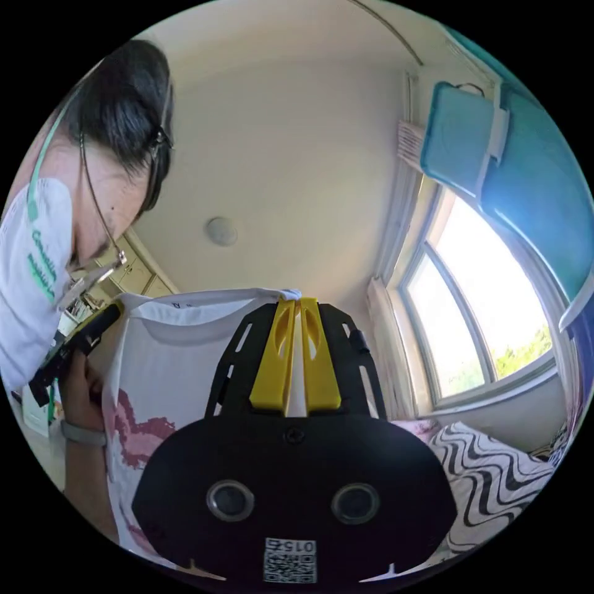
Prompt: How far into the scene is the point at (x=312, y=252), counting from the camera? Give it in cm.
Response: About 212.8 centimetres.

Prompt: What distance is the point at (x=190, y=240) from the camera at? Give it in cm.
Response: 183.0 centimetres or so.

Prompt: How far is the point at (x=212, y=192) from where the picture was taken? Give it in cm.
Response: It's roughly 141.6 centimetres from the lens.

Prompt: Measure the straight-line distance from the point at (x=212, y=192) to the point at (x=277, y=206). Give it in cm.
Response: About 67.6 centimetres, straight-line.

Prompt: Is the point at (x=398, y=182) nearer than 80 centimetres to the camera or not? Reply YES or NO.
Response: NO

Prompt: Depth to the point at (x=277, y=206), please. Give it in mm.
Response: I'd estimate 1619 millimetres.

